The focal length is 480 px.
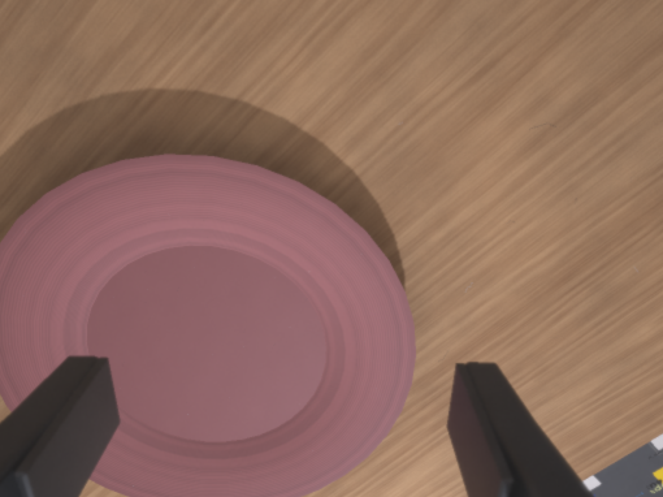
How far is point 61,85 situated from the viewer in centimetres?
22.4

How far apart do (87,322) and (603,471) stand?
1716mm

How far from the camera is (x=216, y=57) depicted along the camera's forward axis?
0.727 ft

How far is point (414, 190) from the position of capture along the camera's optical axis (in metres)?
0.250

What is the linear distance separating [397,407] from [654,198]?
0.603 ft

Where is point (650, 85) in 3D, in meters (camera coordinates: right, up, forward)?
(0.154, 0.079, 0.232)

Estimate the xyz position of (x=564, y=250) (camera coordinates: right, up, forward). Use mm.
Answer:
(130, -1, 267)

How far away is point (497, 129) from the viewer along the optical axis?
0.239 m

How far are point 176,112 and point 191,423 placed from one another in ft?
0.627

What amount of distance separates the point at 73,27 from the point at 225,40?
0.221 ft

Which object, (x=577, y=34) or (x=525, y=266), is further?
(x=525, y=266)

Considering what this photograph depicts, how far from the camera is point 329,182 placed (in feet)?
0.811

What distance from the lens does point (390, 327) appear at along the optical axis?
0.268 m

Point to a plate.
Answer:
[209,324]

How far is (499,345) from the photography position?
0.292 metres

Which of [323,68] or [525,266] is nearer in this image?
[323,68]

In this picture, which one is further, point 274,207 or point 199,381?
point 199,381

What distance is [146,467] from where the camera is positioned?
309mm
